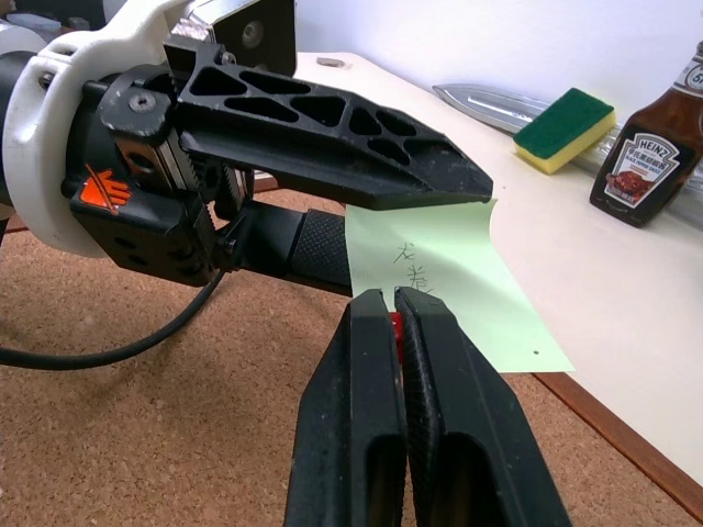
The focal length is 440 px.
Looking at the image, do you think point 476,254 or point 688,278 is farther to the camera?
point 688,278

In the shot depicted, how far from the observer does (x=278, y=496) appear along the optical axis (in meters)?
0.168

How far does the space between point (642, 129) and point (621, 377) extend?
0.979 feet

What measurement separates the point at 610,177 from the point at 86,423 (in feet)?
1.696

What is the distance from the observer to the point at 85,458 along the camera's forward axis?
0.546 feet

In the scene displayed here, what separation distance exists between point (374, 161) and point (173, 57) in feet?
0.206

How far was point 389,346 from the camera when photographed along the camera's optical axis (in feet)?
0.234

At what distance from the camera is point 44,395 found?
0.184 m

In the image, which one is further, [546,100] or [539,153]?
[546,100]

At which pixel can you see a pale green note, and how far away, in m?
(461,286), 0.134 m

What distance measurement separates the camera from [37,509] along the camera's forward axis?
0.150 m

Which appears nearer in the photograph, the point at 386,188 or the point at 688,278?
the point at 386,188

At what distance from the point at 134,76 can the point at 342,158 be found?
59 millimetres

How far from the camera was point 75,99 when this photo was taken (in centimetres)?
11.7

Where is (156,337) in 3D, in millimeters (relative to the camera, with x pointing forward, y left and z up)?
(216, 95, -37)

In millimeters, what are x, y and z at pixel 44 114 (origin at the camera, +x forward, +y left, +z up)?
(109, 77, 39)

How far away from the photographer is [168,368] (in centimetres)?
20.5

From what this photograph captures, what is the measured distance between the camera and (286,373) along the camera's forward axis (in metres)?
0.215
